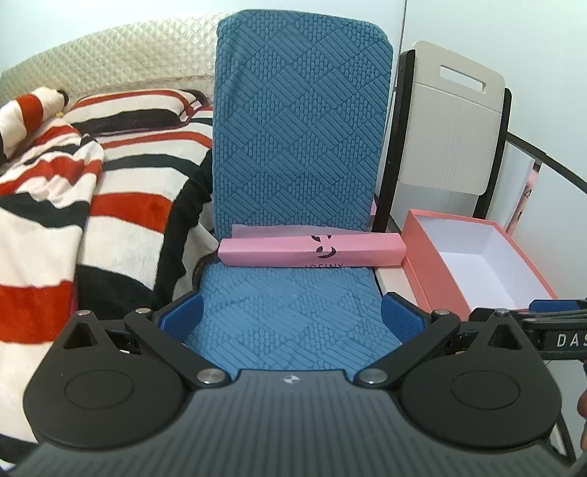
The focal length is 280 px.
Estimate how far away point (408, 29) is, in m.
1.074
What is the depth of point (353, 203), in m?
0.649
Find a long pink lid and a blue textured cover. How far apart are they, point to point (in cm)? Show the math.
Long pink lid: pixel (311, 251), depth ~ 60.7 cm
Blue textured cover: pixel (293, 146), depth ~ 56.3 cm
Difference in the image plane ~ 22.4 cm
Depth difference = 60.7 - 56.3 = 4.4 cm
Straight-line distance = sqrt(difference in the image plane**2 + depth difference**2) = sqrt(22.4**2 + 4.4**2) = 22.8 cm
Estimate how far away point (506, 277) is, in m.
0.592
